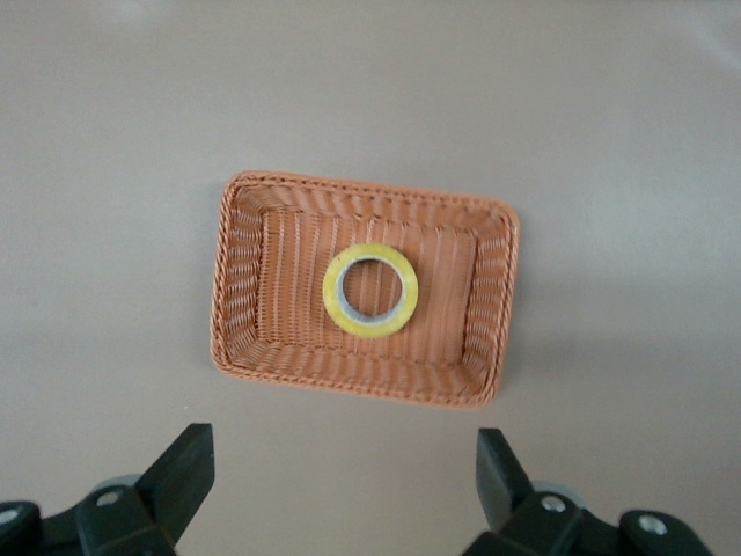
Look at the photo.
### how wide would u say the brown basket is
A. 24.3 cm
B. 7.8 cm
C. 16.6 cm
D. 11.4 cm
A. 24.3 cm

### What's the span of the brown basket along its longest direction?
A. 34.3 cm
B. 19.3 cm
A. 34.3 cm

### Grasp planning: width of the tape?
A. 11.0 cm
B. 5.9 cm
A. 11.0 cm

